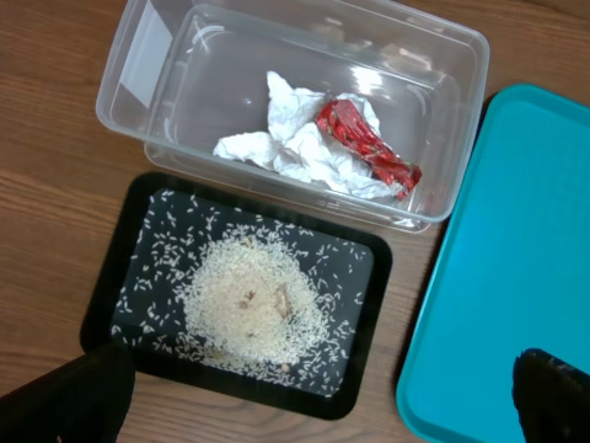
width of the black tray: 20 cm
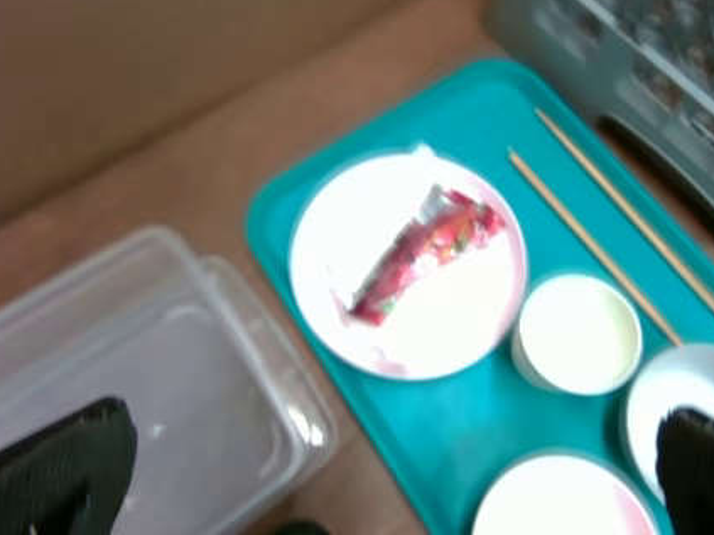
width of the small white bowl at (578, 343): 8 cm
